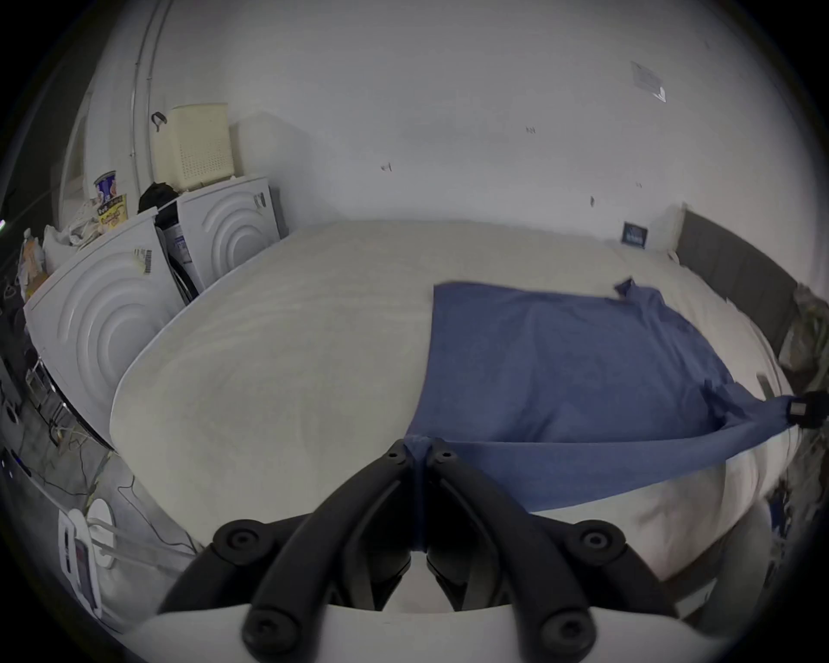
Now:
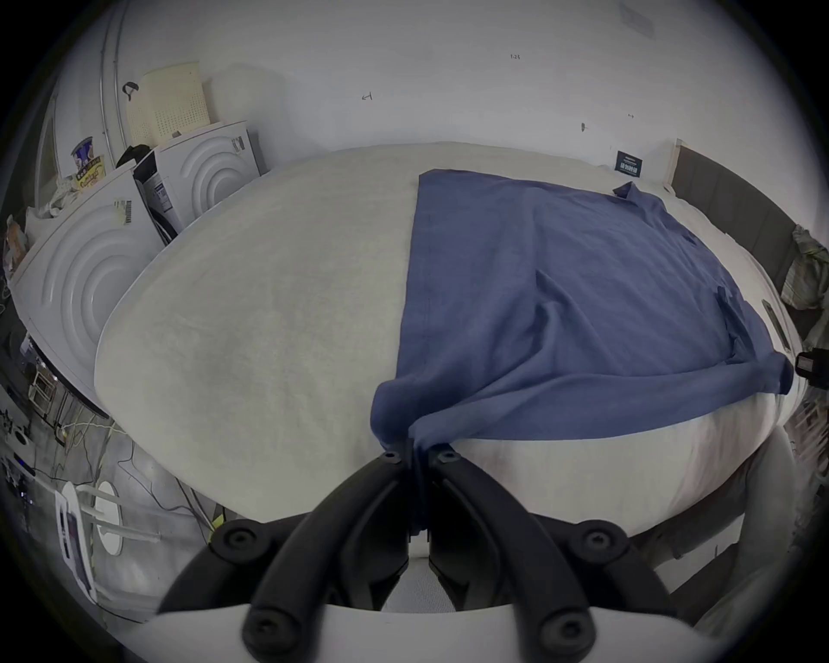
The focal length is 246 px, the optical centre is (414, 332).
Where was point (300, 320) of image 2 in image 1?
[333, 466]
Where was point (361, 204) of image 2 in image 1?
[380, 325]
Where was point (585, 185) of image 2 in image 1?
[591, 285]
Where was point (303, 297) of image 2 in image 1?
[333, 441]
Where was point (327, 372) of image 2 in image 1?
hidden
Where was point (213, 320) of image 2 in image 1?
[250, 440]
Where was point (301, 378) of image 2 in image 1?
hidden
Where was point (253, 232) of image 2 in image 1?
[277, 335]
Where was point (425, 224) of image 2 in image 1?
[439, 366]
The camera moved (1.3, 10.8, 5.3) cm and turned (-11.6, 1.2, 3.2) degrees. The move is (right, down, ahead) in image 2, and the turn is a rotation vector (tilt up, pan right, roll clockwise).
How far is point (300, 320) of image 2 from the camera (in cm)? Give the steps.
In image 1: (333, 466)
Lens distortion: too large to triangulate
Estimated depth ≈ 19.6 cm
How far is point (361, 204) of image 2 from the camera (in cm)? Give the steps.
In image 1: (380, 325)
Lens distortion: too large to triangulate
Estimated depth ≈ 34.1 cm
